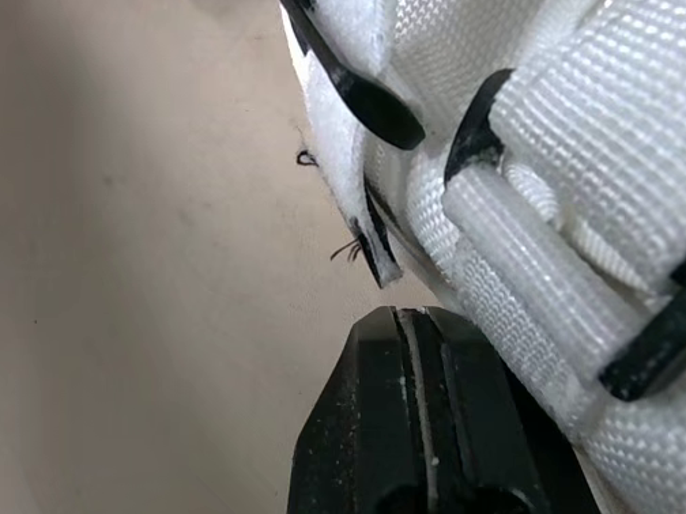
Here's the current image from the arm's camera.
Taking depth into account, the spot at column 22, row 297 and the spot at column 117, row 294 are 3.1 cm apart.
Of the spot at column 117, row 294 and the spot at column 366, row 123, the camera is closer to the spot at column 366, row 123.
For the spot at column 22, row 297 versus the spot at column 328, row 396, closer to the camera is the spot at column 328, row 396.
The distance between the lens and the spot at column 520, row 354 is 6.2 cm.
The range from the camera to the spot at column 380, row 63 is 7.1 cm.
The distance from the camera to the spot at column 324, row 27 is 7.7 cm.
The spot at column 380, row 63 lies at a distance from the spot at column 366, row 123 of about 0.8 cm.
